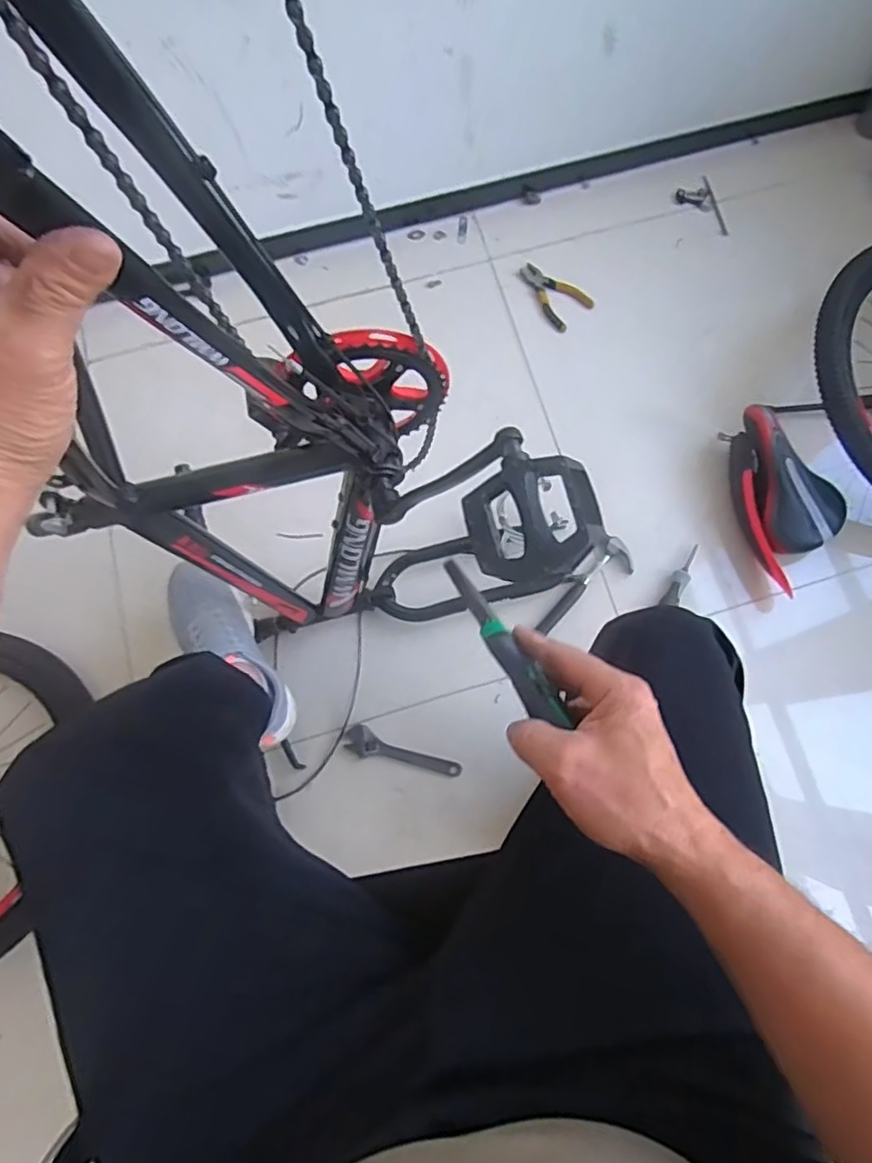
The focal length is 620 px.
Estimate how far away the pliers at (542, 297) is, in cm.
121.3
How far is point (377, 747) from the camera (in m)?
0.99
